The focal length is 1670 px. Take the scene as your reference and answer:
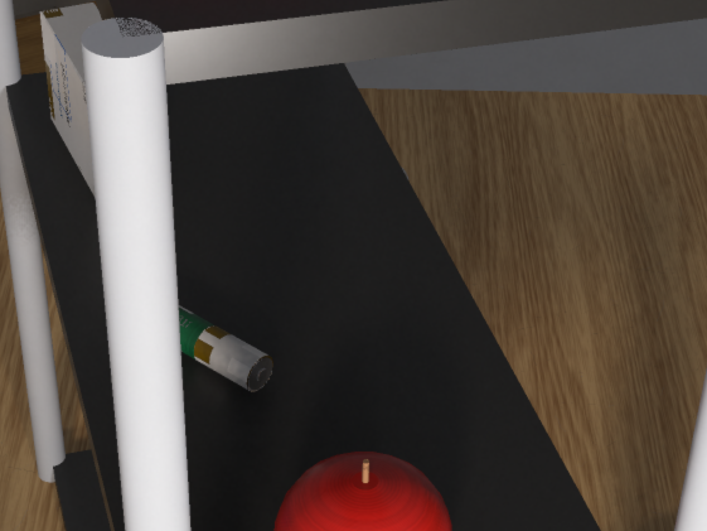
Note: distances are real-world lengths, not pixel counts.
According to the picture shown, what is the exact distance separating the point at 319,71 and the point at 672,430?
41.5cm

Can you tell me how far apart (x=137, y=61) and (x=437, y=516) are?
282 mm

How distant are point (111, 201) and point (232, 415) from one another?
13.06 inches

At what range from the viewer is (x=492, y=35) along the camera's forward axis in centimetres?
44.7

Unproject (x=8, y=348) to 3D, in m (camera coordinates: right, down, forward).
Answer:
(-0.262, 0.063, 1.281)

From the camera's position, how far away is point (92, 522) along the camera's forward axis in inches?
44.03

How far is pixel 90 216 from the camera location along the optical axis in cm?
87.5

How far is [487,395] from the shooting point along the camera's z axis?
77.0cm

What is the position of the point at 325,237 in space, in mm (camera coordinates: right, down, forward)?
(-14, -14, 865)

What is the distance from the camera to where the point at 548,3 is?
445 mm

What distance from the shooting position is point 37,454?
1.157m

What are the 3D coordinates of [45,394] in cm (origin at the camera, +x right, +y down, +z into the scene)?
(-20.4, 8.6, 112.0)

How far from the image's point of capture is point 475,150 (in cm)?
151.4

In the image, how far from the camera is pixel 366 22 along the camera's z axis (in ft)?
1.420

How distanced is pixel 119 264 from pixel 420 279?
0.403 meters

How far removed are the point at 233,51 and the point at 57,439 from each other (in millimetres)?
761

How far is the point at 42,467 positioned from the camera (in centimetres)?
116.2

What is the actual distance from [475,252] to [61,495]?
426 mm
